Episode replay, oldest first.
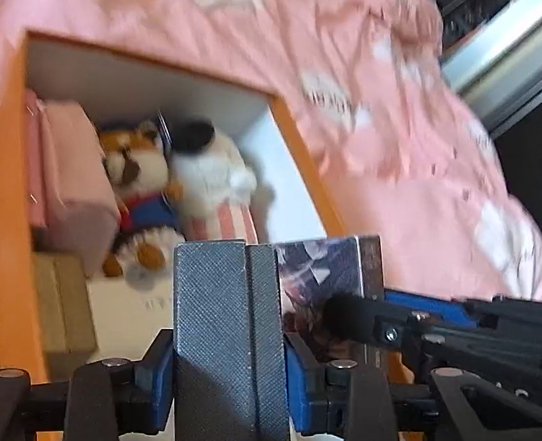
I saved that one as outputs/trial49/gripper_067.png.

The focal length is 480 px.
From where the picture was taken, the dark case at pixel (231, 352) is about 0.130 m away.
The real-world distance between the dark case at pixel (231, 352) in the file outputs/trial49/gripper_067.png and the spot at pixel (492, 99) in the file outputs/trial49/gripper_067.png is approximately 2.257 m.
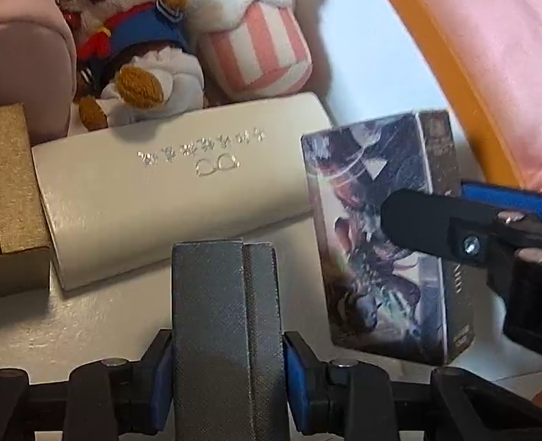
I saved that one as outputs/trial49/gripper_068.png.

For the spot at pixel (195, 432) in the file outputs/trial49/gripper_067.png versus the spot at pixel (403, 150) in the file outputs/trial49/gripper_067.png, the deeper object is the spot at pixel (403, 150) in the file outputs/trial49/gripper_067.png.
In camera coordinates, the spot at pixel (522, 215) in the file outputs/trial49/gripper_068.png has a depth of 0.118 m.
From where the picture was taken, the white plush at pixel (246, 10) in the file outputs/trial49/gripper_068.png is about 0.235 m away.
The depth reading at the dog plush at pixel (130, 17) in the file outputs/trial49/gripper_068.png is 0.211 m.
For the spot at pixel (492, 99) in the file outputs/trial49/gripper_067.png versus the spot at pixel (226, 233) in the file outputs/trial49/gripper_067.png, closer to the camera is the spot at pixel (226, 233) in the file outputs/trial49/gripper_067.png.
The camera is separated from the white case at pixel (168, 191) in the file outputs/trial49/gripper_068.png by 0.210 m.
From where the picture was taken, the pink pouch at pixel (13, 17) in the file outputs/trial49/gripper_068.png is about 0.139 m away.
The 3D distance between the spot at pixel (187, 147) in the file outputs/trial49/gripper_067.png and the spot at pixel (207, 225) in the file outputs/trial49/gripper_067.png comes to 0.060 m.
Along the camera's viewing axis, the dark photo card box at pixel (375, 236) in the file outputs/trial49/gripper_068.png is 0.168 m out.
